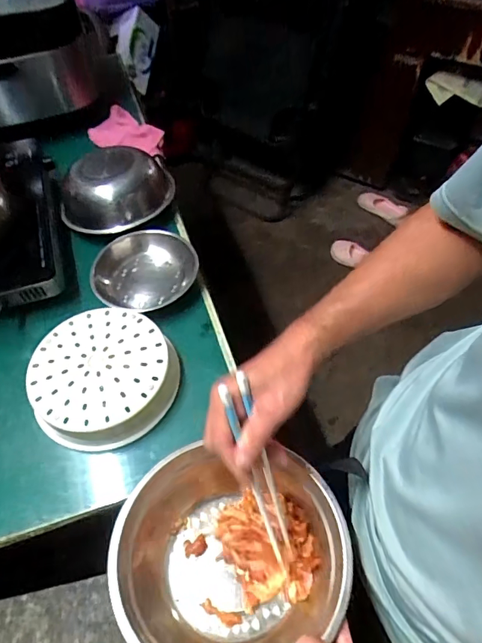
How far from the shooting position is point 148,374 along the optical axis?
1.963ft

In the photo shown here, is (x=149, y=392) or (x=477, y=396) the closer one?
(x=477, y=396)

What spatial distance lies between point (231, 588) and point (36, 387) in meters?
0.352

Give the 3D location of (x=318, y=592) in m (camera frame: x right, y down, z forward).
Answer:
(0.079, 0.277, 0.453)

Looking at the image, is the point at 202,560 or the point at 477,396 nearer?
the point at 477,396

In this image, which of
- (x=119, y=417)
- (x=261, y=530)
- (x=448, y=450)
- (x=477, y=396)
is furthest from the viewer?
(x=119, y=417)

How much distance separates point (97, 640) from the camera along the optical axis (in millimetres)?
491

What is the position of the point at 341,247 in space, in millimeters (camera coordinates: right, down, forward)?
(442, -325, 1960)

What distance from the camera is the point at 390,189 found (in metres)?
2.230

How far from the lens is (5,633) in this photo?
49.6cm

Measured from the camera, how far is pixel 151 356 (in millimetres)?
616

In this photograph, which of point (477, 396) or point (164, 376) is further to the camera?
point (164, 376)

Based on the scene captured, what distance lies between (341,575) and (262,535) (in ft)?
0.307

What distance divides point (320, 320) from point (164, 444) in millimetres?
312

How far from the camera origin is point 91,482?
56.4 centimetres

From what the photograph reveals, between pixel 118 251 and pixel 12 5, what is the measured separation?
649 millimetres

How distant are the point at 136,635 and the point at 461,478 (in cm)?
31.3

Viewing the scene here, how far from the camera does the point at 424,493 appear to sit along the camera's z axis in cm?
32.4

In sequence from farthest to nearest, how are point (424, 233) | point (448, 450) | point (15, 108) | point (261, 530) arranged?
point (15, 108), point (261, 530), point (424, 233), point (448, 450)

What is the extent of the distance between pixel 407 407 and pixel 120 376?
0.364m

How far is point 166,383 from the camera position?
1.962ft

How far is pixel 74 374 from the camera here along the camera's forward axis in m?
0.598

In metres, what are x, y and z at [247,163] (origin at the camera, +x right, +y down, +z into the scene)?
(0.040, -0.911, 2.564)
